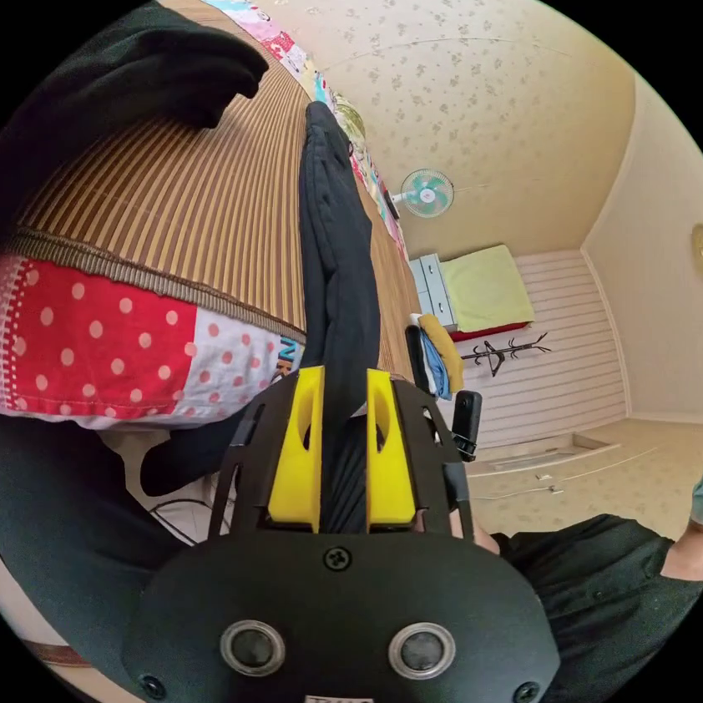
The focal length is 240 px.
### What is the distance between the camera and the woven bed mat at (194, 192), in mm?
Approx. 127 mm

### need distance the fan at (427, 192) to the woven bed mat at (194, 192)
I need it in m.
Approx. 1.599 m

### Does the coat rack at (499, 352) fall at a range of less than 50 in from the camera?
No

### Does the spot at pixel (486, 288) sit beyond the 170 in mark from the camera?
No

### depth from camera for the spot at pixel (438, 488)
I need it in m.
Approx. 0.064 m

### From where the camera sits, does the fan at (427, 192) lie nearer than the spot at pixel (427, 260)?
Yes

